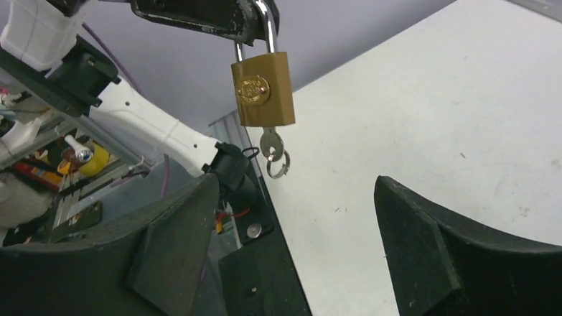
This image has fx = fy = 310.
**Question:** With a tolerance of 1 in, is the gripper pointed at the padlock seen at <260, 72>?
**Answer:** no

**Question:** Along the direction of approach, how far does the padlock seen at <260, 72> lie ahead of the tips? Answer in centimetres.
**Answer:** 2.8 cm

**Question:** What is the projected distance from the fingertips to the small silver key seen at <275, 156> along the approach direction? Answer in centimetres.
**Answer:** 1.1 cm

